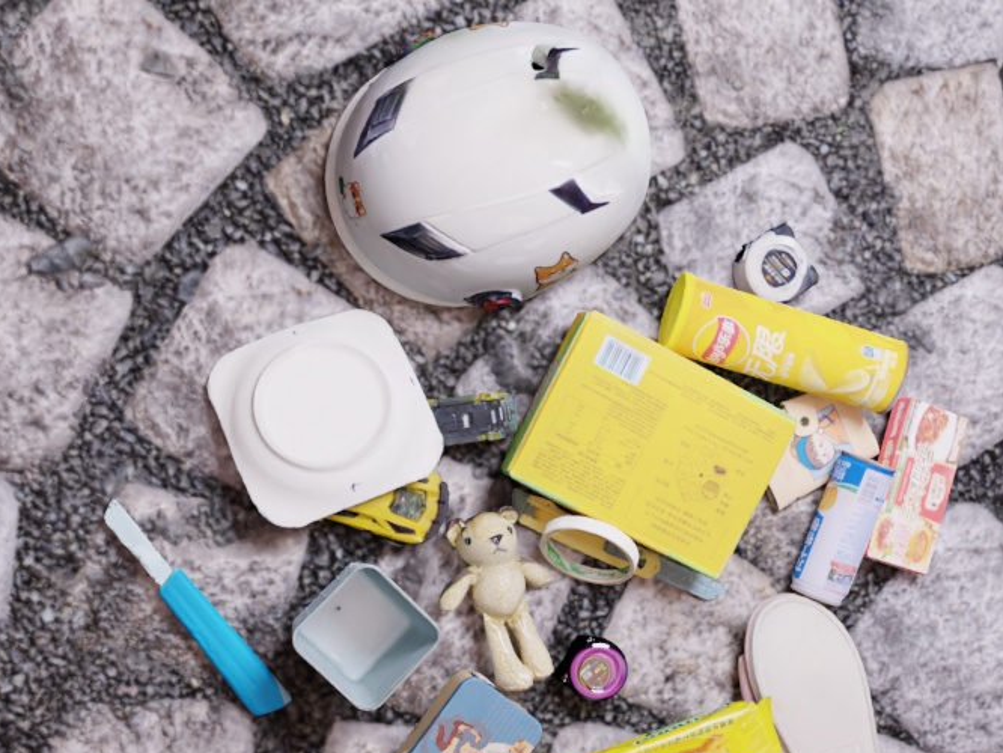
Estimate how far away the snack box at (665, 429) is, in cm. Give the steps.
Opposite edges: (538, 388), (759, 502)
Actual span parallel to the image plane ≈ 21.4 cm
Apparent span = √((759 - 538)² + (502 - 388)²) = 249 px
Focal length ≈ 1380 px
Depth = focal length × actual span / apparent span = 1380 × 21.4 / 249 = 118.6 cm
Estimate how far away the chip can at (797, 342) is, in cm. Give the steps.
Opposite edges: (664, 307), (903, 382)
Actual span parallel to the image plane ≈ 22.0 cm
Apparent span = √((903 - 664)² + (382 - 307)²) = 250 px
Depth = focal length × actual span / apparent span = 1380 × 22.0 / 250 = 121.4 cm
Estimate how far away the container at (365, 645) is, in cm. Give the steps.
Opposite edges: (319, 593), (408, 676)
Actual span parallel to the image plane ≈ 10.0 cm
Apparent span = √((408 - 319)² + (676 - 593)²) = 122 px
Depth = focal length × actual span / apparent span = 1380 × 10.0 / 122 = 113.1 cm
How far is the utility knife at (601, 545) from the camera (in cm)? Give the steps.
Opposite edges: (511, 504), (714, 599)
Actual span parallel to the image plane ≈ 20.0 cm
Apparent span = √((714 - 511)² + (599 - 504)²) = 224 px
Depth = focal length × actual span / apparent span = 1380 × 20.0 / 224 = 123.2 cm
